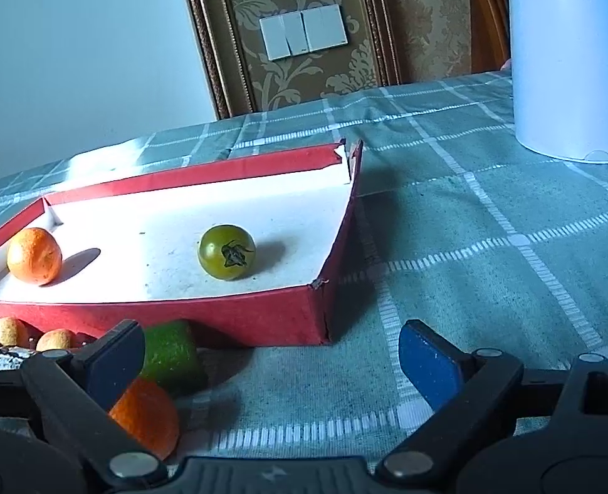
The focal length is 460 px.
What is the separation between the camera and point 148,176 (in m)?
0.404

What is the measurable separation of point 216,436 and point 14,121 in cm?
96.7

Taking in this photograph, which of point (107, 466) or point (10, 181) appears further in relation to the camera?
point (10, 181)

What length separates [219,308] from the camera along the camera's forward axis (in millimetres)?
211

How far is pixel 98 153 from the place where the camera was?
27.08 inches

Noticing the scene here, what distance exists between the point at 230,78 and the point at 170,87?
13.2cm

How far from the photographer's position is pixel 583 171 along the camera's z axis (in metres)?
0.317

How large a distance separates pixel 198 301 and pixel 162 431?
0.067 m

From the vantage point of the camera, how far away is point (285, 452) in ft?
0.558

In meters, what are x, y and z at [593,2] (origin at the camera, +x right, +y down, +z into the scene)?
(0.230, -0.182, 0.276)

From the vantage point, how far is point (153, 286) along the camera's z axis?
11.69 inches

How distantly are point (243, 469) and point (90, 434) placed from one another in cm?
2.5

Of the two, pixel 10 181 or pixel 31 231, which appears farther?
pixel 10 181

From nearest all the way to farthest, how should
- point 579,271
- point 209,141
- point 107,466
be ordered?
point 107,466
point 579,271
point 209,141

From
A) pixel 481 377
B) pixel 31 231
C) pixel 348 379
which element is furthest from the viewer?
pixel 31 231

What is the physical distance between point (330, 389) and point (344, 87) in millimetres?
868

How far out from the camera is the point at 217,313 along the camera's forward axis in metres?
0.213

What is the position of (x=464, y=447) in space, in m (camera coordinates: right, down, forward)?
(0.025, 0.031, 0.064)

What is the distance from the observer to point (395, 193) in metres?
0.350

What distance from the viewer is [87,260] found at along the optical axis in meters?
0.349

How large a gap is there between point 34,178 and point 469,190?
653 millimetres

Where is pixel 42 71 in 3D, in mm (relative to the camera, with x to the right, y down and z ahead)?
(-548, -366, 829)
